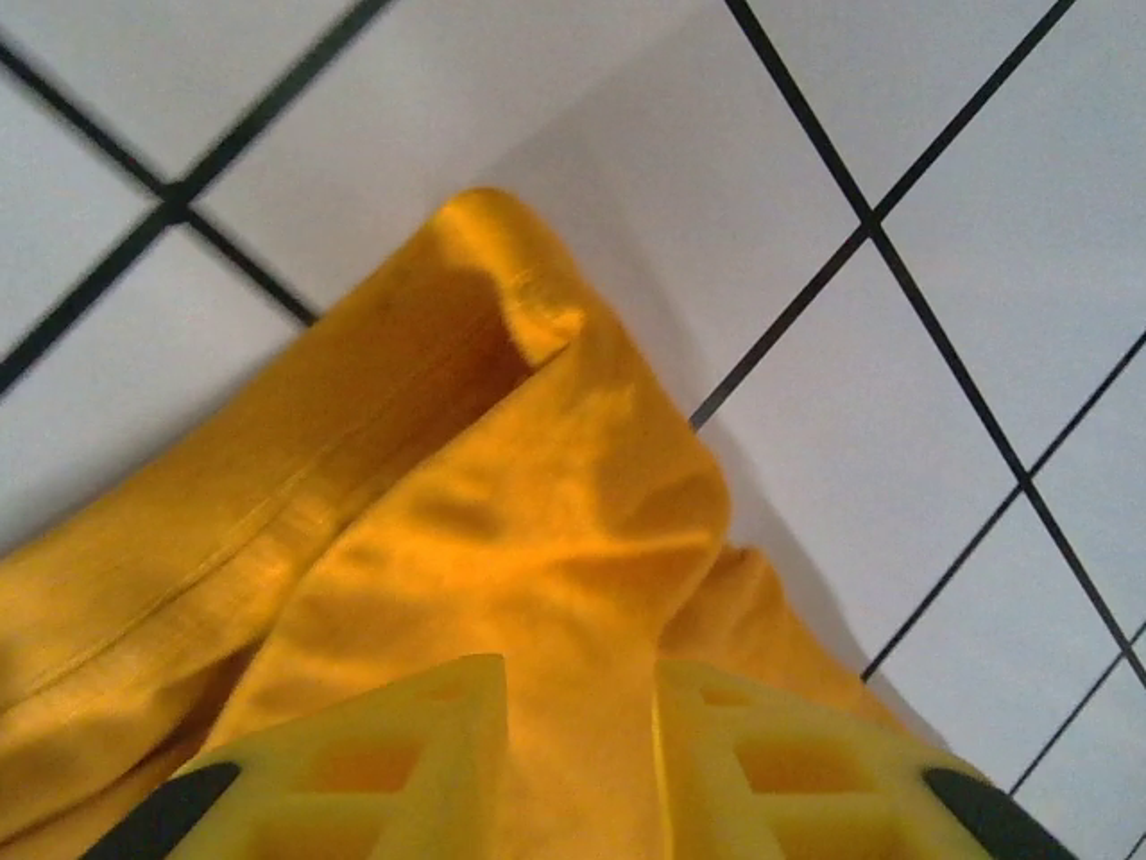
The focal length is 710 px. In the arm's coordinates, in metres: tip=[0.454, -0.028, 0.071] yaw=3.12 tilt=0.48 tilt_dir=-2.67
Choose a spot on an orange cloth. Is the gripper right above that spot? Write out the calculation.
Orange cloth: pixel (502, 520)
Going straight down, the gripper lands at: (492, 580)
Offset right in the image ~ 0.002 m
Offset up in the image ~ 0.012 m
Image right, in the arm's axes = (cos(yaw), sin(yaw)) = (cos(3.12), sin(3.12)) = (-1.000, 0.022)
Image up, in the arm's axes = (-sin(yaw), cos(yaw)) = (-0.022, -1.000)
Move = offset right * image right + offset up * image up = 0.002 * (-1.000, 0.022) + 0.012 * (-0.022, -1.000) = (-0.002, -0.012) m
New position = tip + move = (0.454, -0.028) + (-0.002, -0.012) = (0.452, -0.040) m
Distance to move = sqrt((-0.002)**2 + (-0.012)**2) = 0.012 m
Lined up (within 0.02 m)? 0.012 < 0.02, so yes
